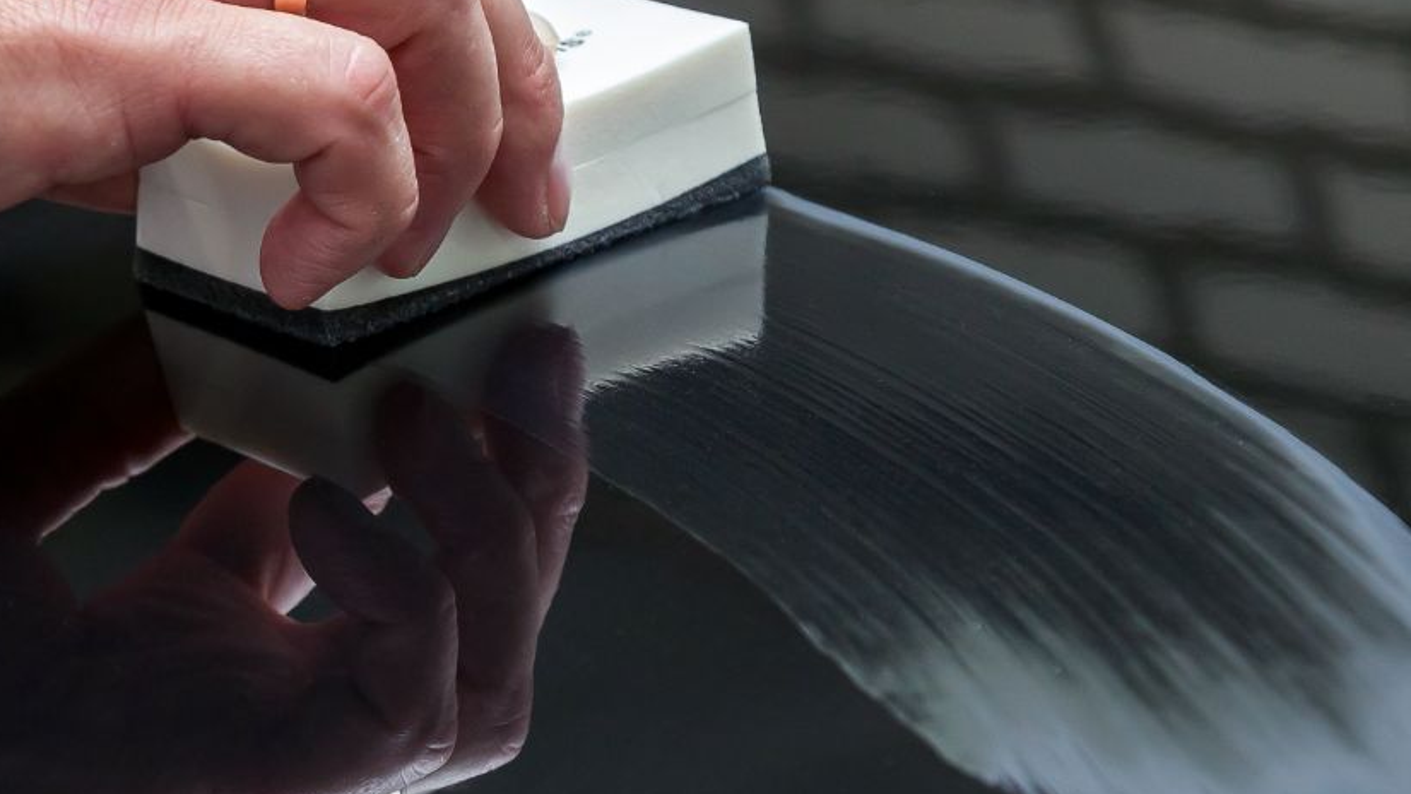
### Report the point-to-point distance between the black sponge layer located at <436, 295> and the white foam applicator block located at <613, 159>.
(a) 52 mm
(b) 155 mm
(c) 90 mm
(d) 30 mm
(d)

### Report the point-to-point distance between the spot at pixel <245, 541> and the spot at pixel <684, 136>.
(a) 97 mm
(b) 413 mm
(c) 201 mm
(a)

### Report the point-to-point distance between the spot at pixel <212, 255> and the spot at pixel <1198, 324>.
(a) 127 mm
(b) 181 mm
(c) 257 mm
(a)

